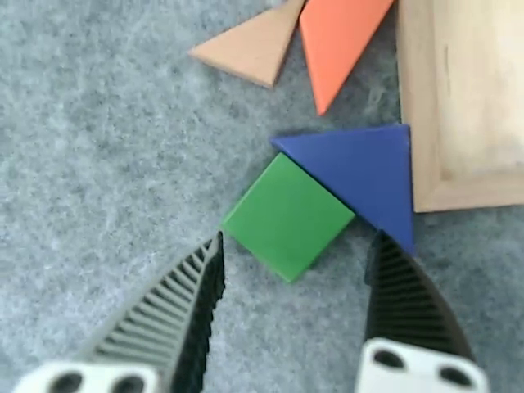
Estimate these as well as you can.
- grip width for the green square: 3.5 cm
- the tan triangle at (x=250, y=45) depth from viewpoint: 13.3 cm
- distance camera to the blue triangle at (x=364, y=168): 13.2 cm
- viewer distance to the green square: 13.5 cm
